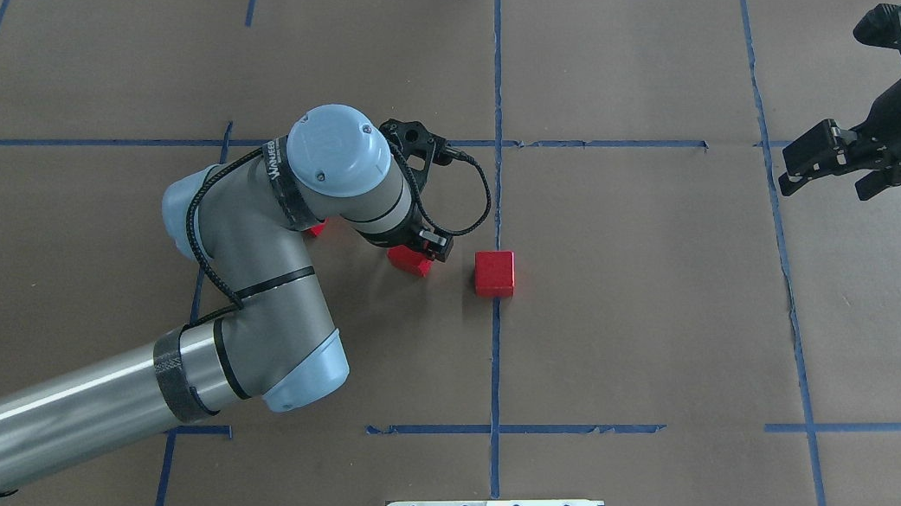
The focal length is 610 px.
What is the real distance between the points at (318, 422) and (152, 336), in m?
0.251
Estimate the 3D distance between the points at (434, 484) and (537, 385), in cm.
17.2
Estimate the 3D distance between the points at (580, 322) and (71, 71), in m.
0.862
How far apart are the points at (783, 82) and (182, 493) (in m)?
1.004
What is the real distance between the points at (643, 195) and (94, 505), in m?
0.792
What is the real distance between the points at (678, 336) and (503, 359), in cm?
23.3
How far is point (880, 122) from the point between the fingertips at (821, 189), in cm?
12.8
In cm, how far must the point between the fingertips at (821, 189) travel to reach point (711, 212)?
23.5
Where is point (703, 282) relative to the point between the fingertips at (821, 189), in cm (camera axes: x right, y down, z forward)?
-6.2, 11.8, 19.4
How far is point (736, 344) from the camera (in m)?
0.797
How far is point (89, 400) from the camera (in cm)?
47.4
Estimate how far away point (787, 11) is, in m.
0.984
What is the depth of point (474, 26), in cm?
97.5
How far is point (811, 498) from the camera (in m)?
0.732
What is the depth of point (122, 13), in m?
0.976
